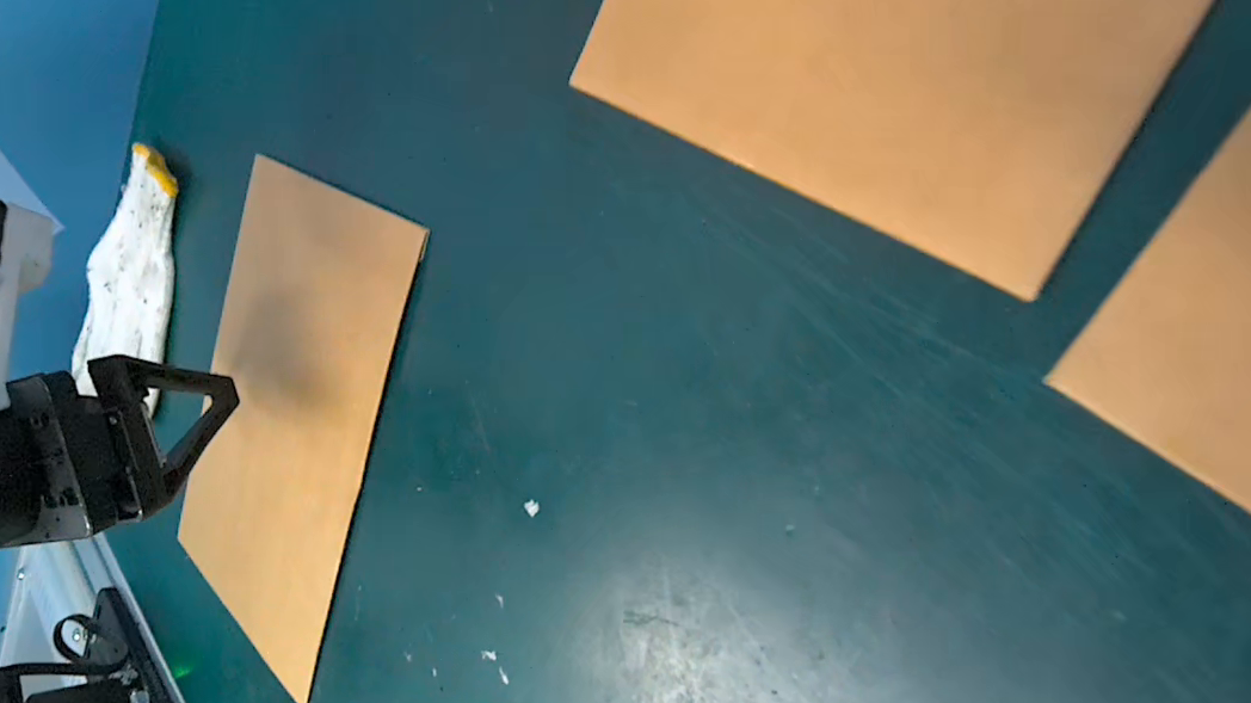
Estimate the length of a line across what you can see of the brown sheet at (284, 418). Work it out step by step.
True span ≈ 23.5 cm
Edge pixels: (234, 617), (342, 194)
Apparent span = √((342 - 234)² + (617 - 194)²) = 437 px
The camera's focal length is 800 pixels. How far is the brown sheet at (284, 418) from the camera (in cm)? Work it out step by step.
Distance from the camera = focal length × true span / apparent span = 800 × 23.5 / 437 = 43.0 cm
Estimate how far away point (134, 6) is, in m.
0.622
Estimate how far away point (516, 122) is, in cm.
33.0
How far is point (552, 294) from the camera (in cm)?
31.1
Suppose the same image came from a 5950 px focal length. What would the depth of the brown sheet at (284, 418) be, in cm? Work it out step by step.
Distance from the camera = focal length × true span / apparent span = 5950 × 23.5 / 437 = 320.0 cm
